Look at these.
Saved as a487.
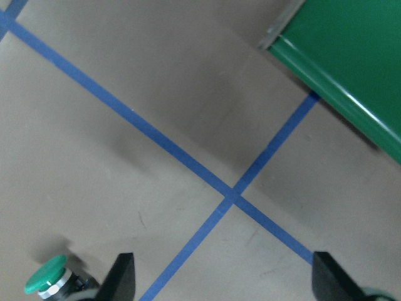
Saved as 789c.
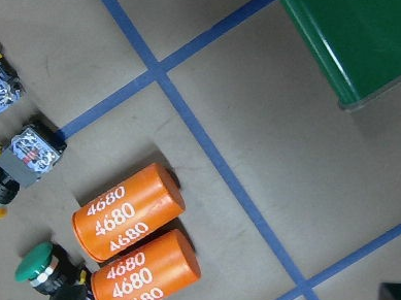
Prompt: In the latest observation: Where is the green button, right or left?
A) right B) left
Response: B

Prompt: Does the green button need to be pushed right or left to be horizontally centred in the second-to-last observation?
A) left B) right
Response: B

